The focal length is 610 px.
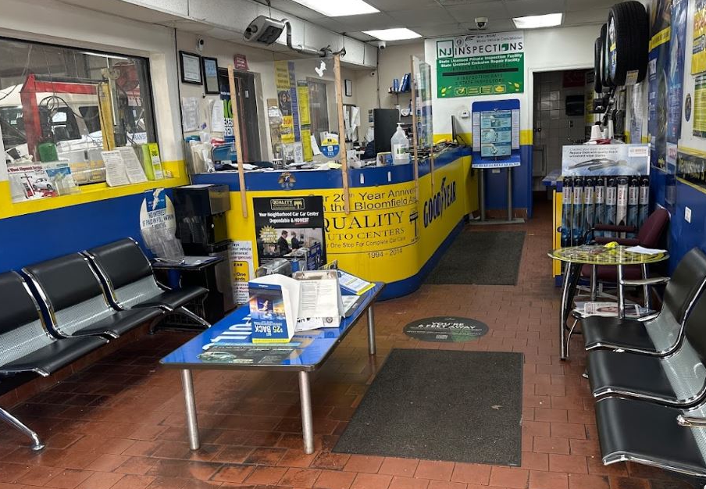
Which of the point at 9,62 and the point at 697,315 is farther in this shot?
the point at 9,62

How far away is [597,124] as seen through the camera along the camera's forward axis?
6.83 meters

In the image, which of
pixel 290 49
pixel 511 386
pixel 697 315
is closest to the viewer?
pixel 697 315

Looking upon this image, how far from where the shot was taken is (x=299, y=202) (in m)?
5.46

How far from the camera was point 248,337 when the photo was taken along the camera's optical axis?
339 centimetres

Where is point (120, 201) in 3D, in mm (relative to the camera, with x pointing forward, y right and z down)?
(4984, -1864, -343)

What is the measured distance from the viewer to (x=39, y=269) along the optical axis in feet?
13.4

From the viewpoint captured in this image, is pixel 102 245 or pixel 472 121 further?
pixel 472 121

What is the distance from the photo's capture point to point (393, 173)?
5475 millimetres

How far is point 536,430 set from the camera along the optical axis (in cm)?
324

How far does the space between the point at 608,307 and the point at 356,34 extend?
6.68m

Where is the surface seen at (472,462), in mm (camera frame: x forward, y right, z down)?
(2986, 587, 1062)

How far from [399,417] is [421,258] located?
110 inches

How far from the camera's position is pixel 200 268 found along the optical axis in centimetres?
497

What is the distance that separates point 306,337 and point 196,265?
77.1 inches

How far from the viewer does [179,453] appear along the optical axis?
3.29 metres

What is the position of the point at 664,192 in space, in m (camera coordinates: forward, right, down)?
(4.57, 2.37, -0.39)

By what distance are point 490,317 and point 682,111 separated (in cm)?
212

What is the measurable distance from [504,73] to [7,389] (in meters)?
7.93

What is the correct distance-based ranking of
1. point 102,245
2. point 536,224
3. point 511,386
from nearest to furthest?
point 511,386 → point 102,245 → point 536,224

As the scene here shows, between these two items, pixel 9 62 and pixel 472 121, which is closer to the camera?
pixel 9 62

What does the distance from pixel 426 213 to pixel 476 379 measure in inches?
106

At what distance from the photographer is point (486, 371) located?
4.00m
